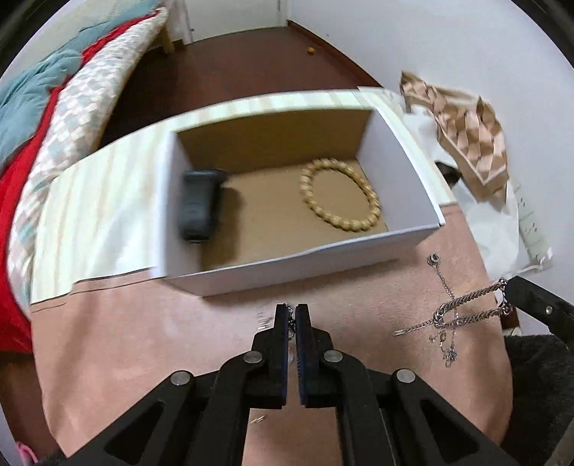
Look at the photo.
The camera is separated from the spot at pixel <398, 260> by 193 mm.
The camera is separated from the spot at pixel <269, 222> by 204 mm.
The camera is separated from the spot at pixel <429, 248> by 198 mm.
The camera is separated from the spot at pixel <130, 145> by 251 mm.
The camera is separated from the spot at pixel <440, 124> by 605 mm.
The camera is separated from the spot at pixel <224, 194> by 214 mm.
